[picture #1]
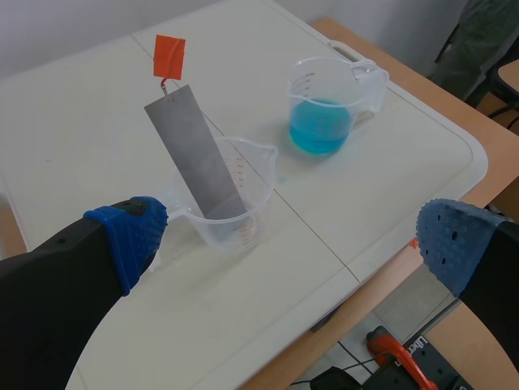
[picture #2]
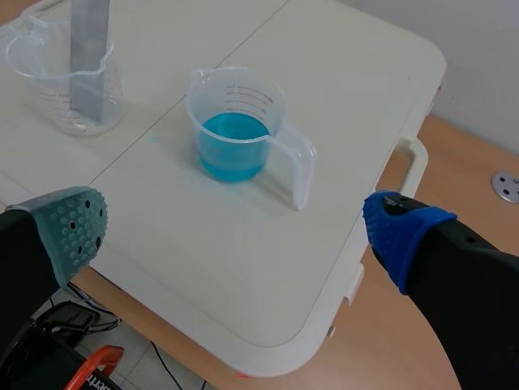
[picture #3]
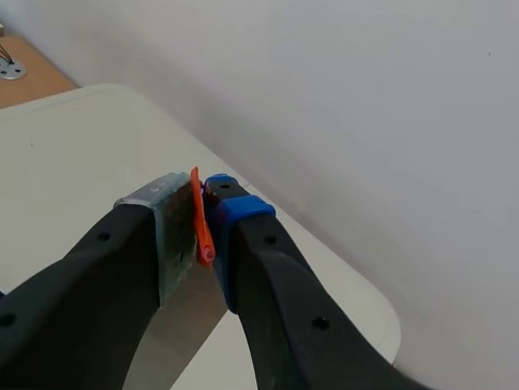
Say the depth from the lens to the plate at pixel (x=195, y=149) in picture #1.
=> Its depth is about 29 cm.
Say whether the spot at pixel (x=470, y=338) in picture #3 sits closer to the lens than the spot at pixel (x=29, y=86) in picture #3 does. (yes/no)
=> Yes
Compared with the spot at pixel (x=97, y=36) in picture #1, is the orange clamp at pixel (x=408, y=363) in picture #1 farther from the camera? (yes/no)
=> No
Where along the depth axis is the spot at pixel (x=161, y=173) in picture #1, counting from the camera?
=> The depth is 39 cm.
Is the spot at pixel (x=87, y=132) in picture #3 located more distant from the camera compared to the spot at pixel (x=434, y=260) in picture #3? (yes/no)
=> No
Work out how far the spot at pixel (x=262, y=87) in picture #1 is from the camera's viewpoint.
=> Roughly 47 cm from the viewpoint.
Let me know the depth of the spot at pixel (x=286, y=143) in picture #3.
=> 70 cm or so.
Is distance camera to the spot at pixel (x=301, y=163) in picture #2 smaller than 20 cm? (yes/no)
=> No
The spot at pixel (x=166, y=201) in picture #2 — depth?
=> The depth is 32 cm.
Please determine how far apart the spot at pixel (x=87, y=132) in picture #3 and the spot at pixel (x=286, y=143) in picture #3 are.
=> Around 32 cm.
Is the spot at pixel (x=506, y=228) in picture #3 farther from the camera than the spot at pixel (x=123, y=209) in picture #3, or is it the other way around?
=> The spot at pixel (x=506, y=228) in picture #3, I'd say.
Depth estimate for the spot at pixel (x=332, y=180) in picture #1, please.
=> I'd estimate 38 cm.
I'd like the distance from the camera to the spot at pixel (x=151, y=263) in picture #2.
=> Roughly 29 cm from the viewpoint.
